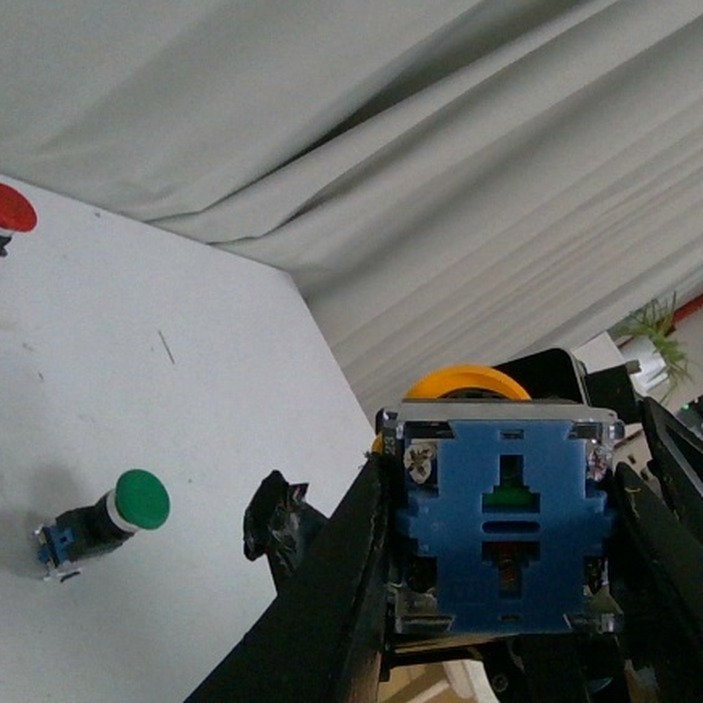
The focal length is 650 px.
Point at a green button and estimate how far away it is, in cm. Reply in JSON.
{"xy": [142, 497], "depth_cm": 37.0}
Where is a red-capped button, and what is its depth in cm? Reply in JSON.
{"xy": [5, 207], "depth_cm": 40.4}
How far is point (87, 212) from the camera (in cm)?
61.1
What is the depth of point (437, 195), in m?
0.92
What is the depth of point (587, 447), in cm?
8.8
